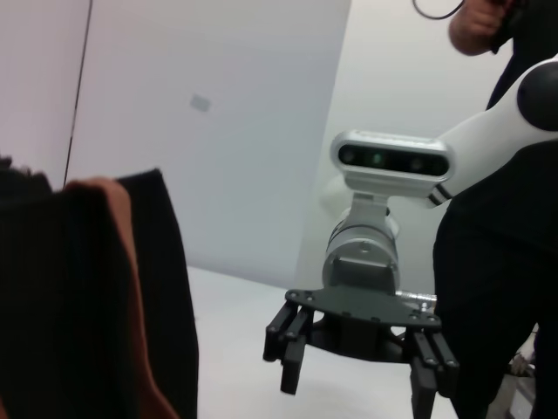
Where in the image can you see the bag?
[88, 305]

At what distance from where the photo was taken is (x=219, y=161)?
869mm

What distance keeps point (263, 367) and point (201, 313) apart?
145mm

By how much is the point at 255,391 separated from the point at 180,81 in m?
0.533

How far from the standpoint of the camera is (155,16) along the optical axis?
2.794ft

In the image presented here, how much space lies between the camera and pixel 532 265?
941mm

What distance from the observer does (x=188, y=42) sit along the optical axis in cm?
85.2

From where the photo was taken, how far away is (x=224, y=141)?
86.5 centimetres

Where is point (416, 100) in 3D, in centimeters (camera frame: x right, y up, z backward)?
(46.1, 35.8, -171.9)

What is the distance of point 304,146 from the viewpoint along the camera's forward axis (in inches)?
33.56

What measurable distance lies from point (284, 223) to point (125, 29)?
40.5cm

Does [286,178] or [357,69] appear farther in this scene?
[357,69]

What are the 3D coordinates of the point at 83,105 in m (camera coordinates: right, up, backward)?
(-0.314, 0.177, -0.886)

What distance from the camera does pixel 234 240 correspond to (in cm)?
87.8

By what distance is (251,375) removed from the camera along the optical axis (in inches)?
21.49

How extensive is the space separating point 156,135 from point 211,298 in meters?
0.298

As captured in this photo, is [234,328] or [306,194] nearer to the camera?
[234,328]

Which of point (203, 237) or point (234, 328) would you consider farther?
point (203, 237)
